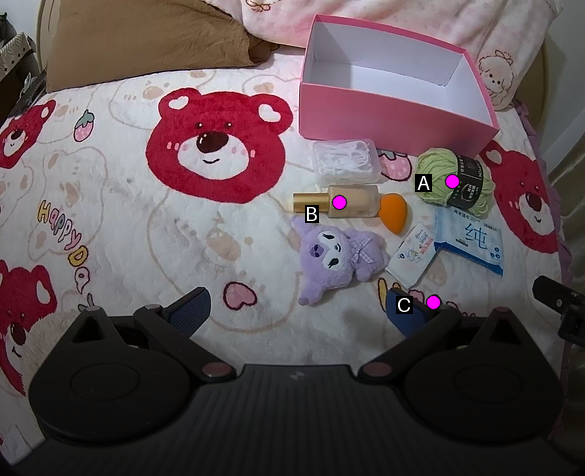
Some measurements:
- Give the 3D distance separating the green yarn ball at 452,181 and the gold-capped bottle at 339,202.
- Measured in 3D, the distance from the green yarn ball at 452,181 to the gold-capped bottle at 339,202 is 0.150 m.
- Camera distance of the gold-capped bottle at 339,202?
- The distance between the camera and the gold-capped bottle at 339,202 comes out to 0.328 m.
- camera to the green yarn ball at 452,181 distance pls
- The camera sees the green yarn ball at 452,181 at a depth of 0.300 m.
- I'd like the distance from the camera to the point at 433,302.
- In this image, the depth of the point at 433,302 is roughly 0.299 m.
